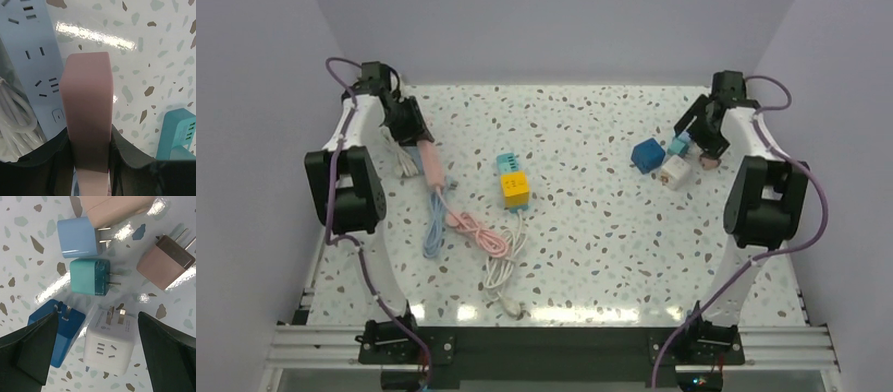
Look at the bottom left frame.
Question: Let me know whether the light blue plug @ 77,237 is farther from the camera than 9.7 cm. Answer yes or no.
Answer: Yes

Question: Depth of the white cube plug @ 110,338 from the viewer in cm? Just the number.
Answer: 18

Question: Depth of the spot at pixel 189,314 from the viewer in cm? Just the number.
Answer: 20

